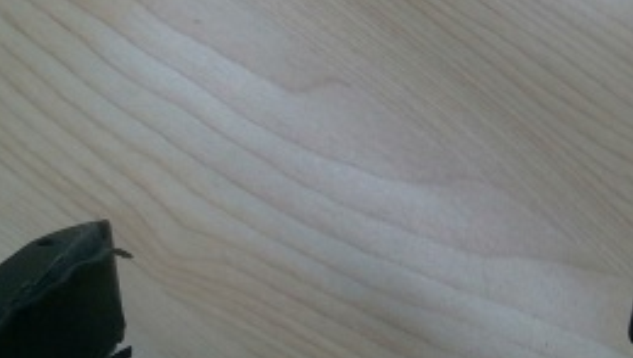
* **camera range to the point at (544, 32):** 0.181 m
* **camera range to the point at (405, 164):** 0.169 m
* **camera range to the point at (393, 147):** 0.170 m
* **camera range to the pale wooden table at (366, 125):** 0.170 m
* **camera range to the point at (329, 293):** 0.160 m
